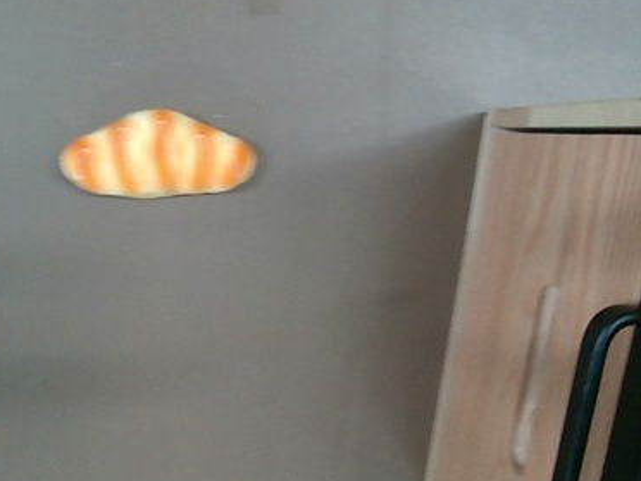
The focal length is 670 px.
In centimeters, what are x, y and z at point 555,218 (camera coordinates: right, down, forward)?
(14.1, -1.3, 40.4)

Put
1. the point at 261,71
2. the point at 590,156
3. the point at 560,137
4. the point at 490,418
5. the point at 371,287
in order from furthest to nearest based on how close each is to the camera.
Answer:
the point at 371,287 → the point at 261,71 → the point at 490,418 → the point at 560,137 → the point at 590,156

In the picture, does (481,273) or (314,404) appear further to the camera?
(314,404)

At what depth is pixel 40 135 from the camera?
0.499 m

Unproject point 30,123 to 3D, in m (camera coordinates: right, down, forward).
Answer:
(-0.214, -0.086, 0.497)

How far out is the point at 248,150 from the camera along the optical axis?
501mm

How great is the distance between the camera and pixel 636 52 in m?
0.543

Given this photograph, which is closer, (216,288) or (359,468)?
(216,288)

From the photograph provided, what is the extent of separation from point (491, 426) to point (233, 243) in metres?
0.238

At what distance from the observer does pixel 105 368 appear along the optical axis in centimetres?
53.4

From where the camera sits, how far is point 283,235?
0.533 meters

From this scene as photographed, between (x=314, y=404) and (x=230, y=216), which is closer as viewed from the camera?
(x=230, y=216)

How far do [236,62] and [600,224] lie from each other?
11.34 inches

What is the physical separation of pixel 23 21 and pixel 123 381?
0.281m

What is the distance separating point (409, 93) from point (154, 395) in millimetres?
317

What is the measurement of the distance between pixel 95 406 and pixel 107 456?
0.046 metres

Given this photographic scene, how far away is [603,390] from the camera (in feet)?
1.098

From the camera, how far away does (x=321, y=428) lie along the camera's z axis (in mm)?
565

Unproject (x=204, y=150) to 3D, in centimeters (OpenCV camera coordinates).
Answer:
(-8.4, -6.4, 48.6)

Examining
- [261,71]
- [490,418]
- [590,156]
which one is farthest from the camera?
[261,71]

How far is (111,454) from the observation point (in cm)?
54.7

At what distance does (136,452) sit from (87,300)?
0.136 m

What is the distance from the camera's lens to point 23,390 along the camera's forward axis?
52.9cm
